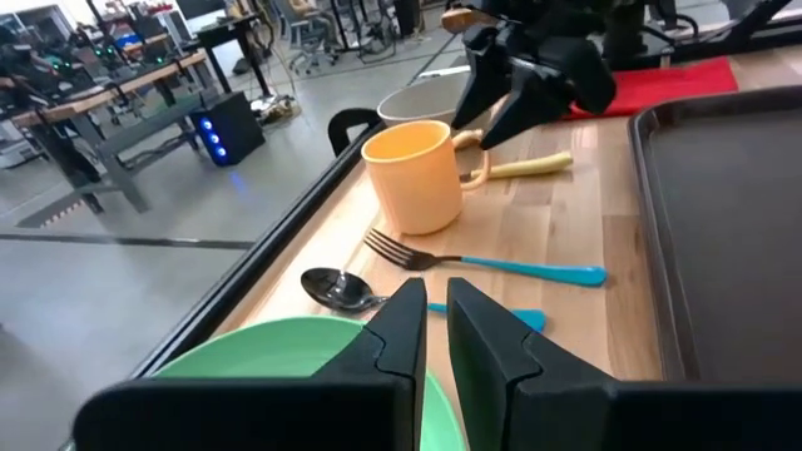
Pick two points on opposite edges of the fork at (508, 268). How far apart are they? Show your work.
Actual span ≈ 20.6 cm
Endpoints: (368, 246), (601, 284)
Span in the image = √((601 − 368)² + (284 − 246)²) = 236 px
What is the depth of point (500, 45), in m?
0.378
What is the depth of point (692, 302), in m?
0.255
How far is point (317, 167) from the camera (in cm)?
289.7
